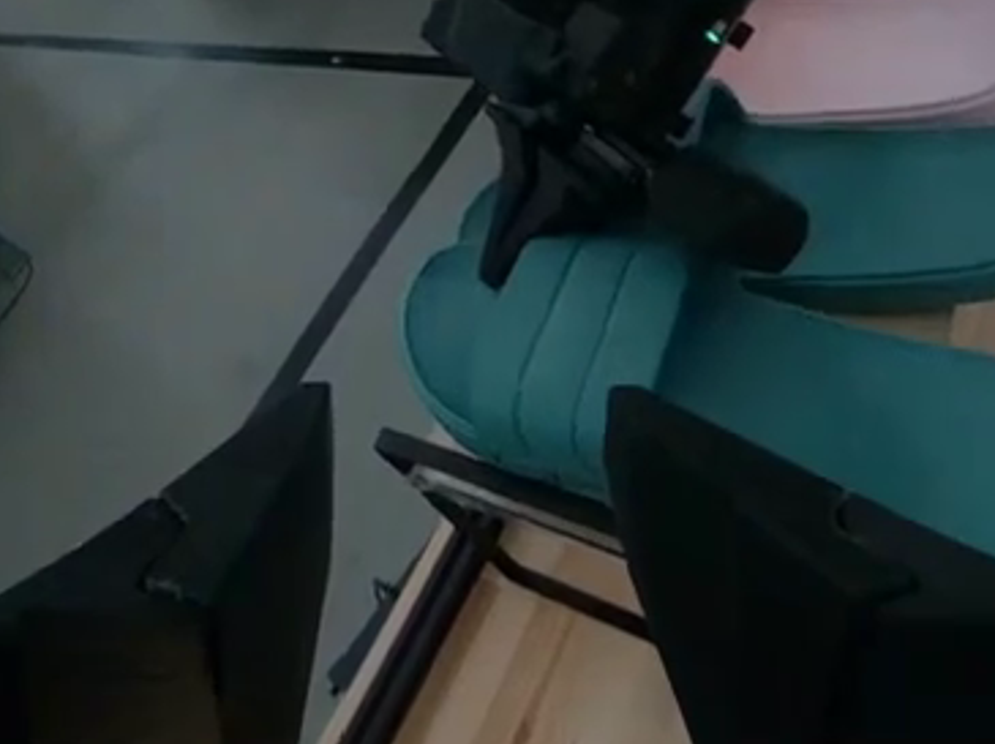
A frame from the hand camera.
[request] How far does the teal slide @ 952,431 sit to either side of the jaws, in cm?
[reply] 16.9 right
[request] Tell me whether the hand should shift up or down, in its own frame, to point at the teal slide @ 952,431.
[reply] down
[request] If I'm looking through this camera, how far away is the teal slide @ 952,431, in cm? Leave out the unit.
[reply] 28.1
